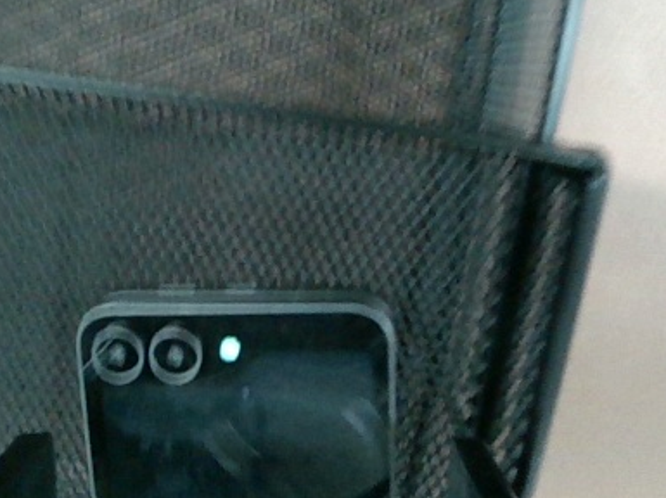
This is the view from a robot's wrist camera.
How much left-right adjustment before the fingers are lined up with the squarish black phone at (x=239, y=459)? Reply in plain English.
In the left-right direction, the squarish black phone at (x=239, y=459) is displaced from the claw by 4 mm to the left.
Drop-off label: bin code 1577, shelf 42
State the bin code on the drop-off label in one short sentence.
The bin code is 1577.
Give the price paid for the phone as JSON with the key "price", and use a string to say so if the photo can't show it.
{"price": "can't tell from the photo"}
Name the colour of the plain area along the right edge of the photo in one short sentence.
It is a pale beige.
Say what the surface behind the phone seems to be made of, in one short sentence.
It seems to be made of a woven mesh.
